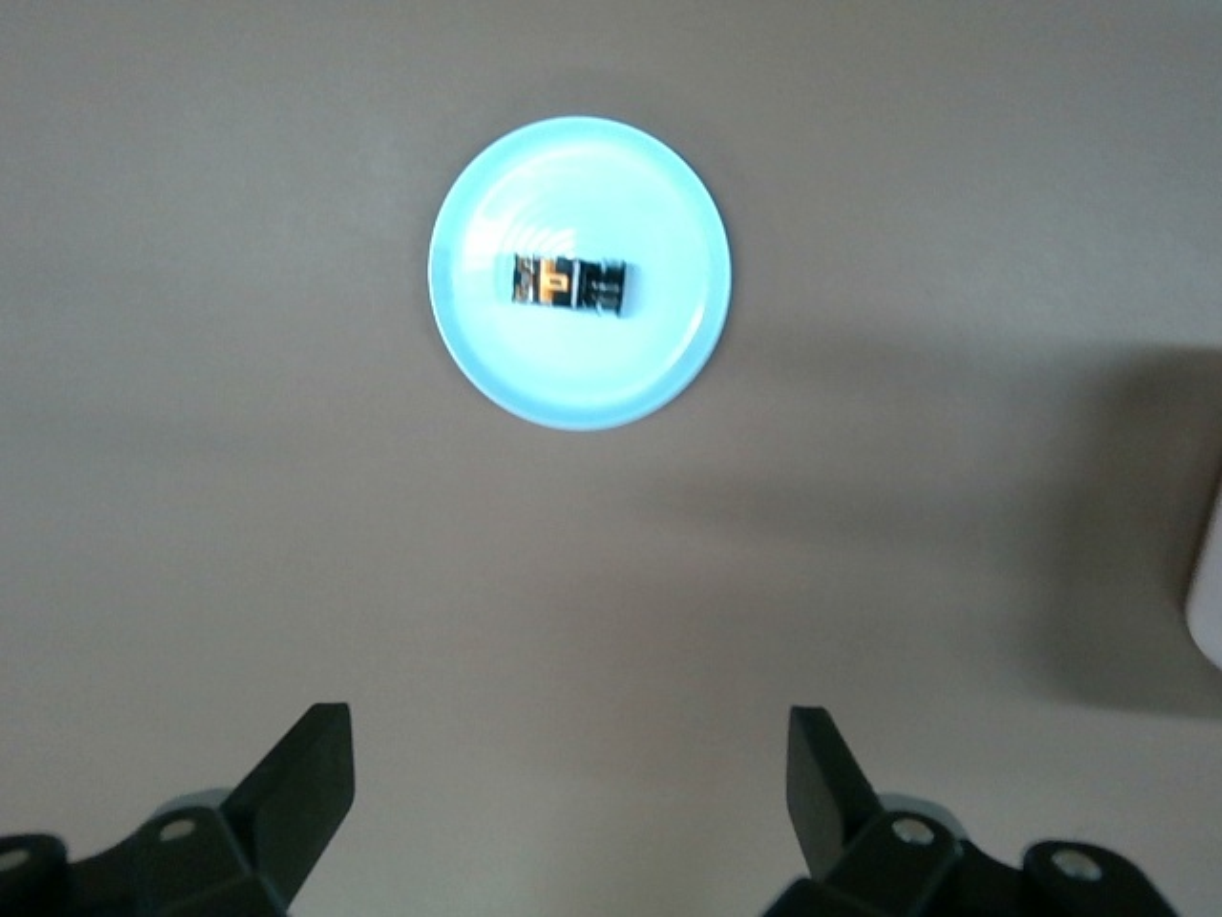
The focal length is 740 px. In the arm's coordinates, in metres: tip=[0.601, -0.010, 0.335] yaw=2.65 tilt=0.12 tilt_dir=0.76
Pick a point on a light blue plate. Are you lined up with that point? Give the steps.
Light blue plate: at (592, 190)
Where the gripper would land: (621, 456)
Offset right in the picture ≈ -0.014 m
Offset up in the picture ≈ 0.168 m
Picture right, in the arm's axes = (cos(yaw), sin(yaw)) = (cos(2.65), sin(2.65)) = (-0.882, 0.472)
Picture up, in the arm's axes = (-sin(yaw), cos(yaw)) = (-0.472, -0.882)
Move = offset right × picture right + offset up × picture up = -0.014 × (-0.882, 0.472) + 0.168 × (-0.472, -0.882) = (-0.067, -0.155) m
Goal = tip + move = (0.601, -0.010) + (-0.067, -0.155) = (0.534, -0.165) m
Distance to move = √((-0.067)² + (-0.155)²) = 0.169 m
Lined up (within 0.02 m)? 0.169 ≥ 0.02, so no
